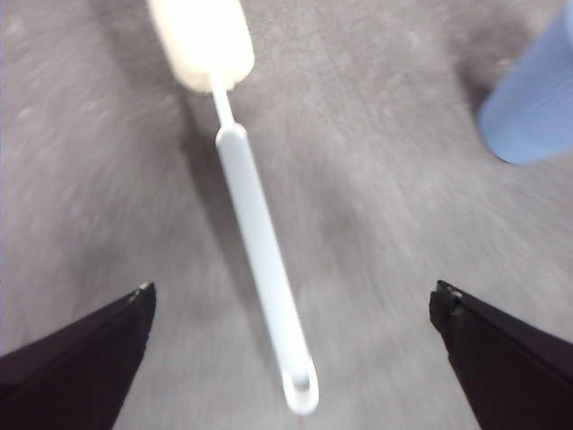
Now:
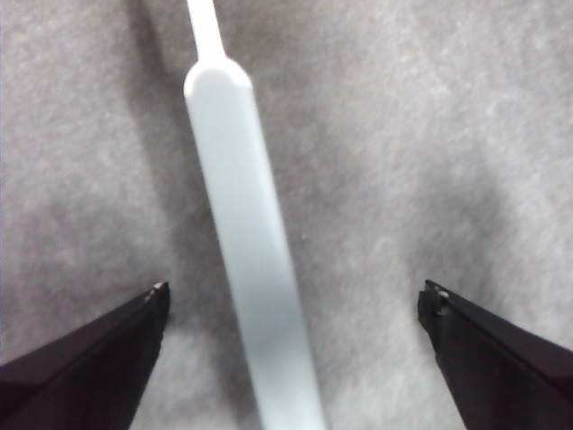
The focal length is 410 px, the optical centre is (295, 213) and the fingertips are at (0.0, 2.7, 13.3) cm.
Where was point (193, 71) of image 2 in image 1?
[219, 132]
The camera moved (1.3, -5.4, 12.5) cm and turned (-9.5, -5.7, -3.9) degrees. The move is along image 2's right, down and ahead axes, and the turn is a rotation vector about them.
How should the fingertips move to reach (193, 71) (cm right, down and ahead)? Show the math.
In image 1: (219, 132)
Lens distortion: small
Corrected for the turn = (219, 132) rotated by (9.5, 5.7, 3.9) degrees = (266, 56)
Shift in x = 266 - 193 = 73 px
Pixels from centre = 266 - 295 = -29 px
Depth = (focal length · move right - pixels from centre · move ahead) / shift = (410 · 1.3 - (-29) · 12.5) / 73 = (533 - (-362.5)) / 73 = 895.5 / 73 = 12.3 cm
Right of the camera = (x - centre x) · depth / focal length = (193 - 295) · 12.3 / 410 = -3.1 cm
Down from the camera = (y - centre y) · depth / focal length = (71 - 213) · 12.3 / 410 = -4.3 cm
From the fingertips = (right, down, depth) - fingertips = (-3.1, -4.3, 12.3) - (0.0, 2.7, 13.3) = (-3.1, -7.0, -1.0) cm
Is that point where the fingertips would close? no
